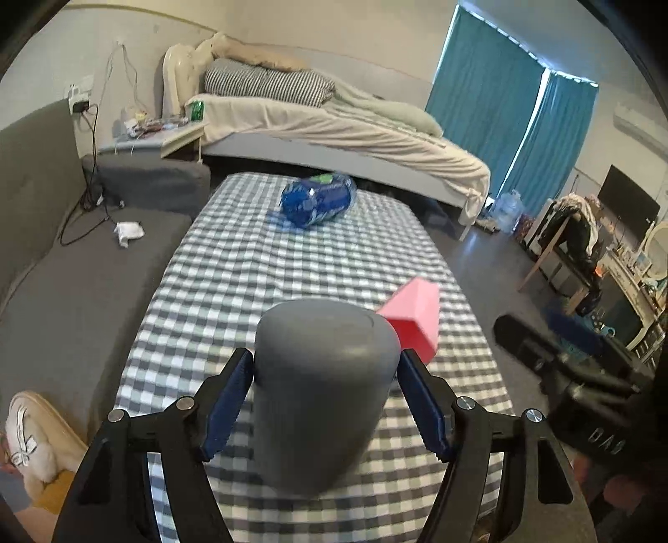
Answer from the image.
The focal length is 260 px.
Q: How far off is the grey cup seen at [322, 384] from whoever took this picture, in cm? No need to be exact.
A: Around 9 cm
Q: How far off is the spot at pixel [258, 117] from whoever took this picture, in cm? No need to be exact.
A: Around 115 cm
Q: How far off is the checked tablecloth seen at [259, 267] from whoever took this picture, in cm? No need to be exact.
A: Around 28 cm
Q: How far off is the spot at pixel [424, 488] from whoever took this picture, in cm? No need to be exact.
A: Around 14 cm
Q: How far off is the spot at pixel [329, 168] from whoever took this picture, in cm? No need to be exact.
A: Around 133 cm
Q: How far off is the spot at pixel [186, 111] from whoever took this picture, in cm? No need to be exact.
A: Around 107 cm
